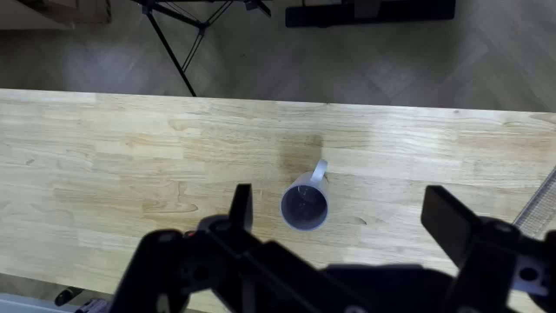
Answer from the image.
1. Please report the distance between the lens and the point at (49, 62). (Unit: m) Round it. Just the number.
1.6
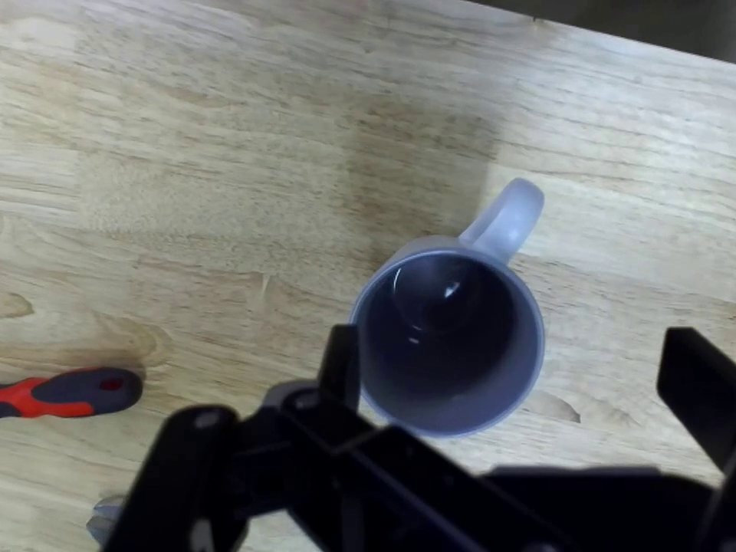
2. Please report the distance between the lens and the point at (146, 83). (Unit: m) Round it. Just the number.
0.4
